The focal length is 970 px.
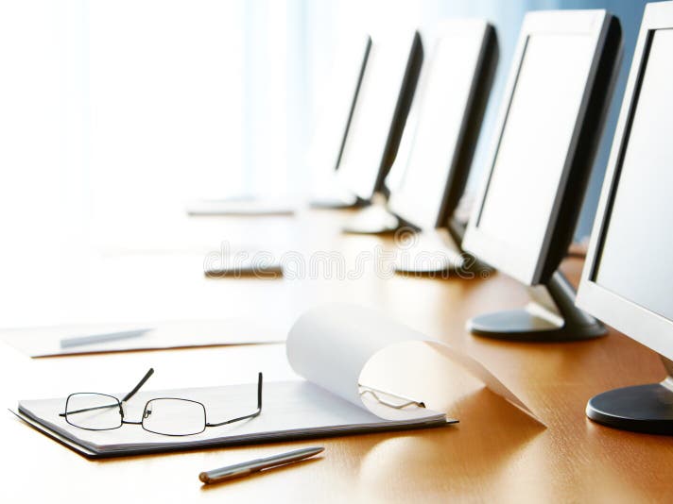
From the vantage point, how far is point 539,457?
0.97 meters

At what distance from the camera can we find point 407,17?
4122mm

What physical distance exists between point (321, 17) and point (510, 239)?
2.76 meters

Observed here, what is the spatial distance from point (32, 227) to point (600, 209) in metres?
3.02

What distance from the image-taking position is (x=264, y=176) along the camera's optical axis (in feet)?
13.5

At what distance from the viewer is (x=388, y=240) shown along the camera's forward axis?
7.72 feet

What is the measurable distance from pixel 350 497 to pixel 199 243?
1.45m

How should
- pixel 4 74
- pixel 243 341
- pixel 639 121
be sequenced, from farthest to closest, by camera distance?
pixel 4 74
pixel 243 341
pixel 639 121

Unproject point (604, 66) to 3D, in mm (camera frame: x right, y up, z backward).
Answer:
(363, 251, -1307)

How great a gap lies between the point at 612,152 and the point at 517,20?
3.15 m

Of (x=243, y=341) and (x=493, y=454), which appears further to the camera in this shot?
(x=243, y=341)

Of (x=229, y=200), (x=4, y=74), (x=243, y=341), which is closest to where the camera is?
(x=243, y=341)

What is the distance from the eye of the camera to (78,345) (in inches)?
54.7

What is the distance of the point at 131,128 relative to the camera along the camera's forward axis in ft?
12.8

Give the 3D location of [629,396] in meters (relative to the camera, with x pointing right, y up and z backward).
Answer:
(0.34, -0.17, -1.11)

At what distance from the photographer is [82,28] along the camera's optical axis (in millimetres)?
3798

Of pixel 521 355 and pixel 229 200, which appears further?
pixel 229 200

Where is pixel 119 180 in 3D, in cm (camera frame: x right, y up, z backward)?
(-88, 29, -395)

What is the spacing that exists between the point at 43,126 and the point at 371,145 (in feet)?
6.26

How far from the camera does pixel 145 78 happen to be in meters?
3.88

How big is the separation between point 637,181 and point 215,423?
0.57m

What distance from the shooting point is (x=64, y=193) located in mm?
3893
